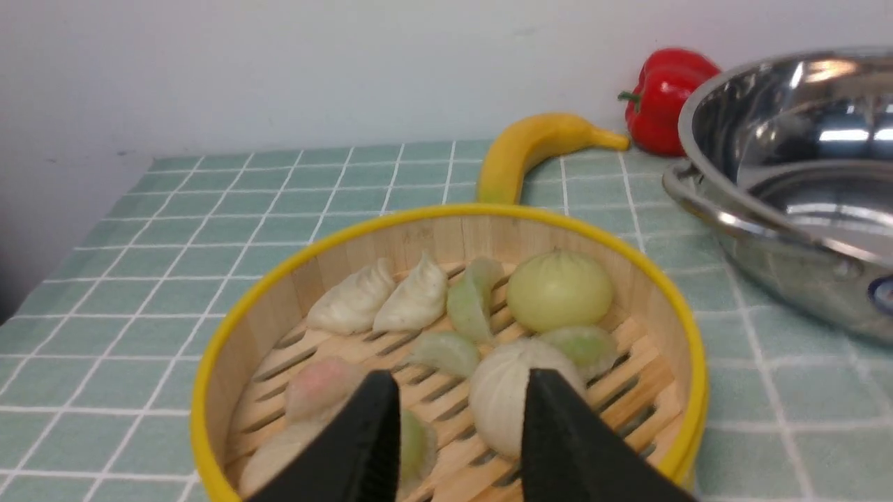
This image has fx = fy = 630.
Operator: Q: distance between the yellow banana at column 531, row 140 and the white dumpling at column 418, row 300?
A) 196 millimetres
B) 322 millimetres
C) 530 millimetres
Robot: A) 196 millimetres
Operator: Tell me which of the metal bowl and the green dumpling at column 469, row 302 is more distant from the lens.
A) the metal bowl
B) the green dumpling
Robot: A) the metal bowl
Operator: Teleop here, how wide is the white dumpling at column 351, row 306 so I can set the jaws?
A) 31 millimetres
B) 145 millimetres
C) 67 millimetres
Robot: A) 31 millimetres
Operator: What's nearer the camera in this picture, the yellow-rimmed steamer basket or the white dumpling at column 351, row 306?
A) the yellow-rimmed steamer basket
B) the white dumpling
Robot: A) the yellow-rimmed steamer basket
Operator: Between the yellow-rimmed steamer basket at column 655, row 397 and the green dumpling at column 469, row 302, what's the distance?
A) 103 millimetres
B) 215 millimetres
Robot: A) 103 millimetres
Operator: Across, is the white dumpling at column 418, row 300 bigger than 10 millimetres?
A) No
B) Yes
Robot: B) Yes
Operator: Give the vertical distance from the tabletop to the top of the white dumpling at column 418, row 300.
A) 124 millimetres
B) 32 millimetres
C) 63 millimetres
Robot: B) 32 millimetres
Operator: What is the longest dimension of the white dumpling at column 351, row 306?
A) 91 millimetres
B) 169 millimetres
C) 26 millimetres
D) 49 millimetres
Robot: D) 49 millimetres
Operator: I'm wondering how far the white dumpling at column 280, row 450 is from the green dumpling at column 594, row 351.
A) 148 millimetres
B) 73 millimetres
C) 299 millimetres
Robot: A) 148 millimetres
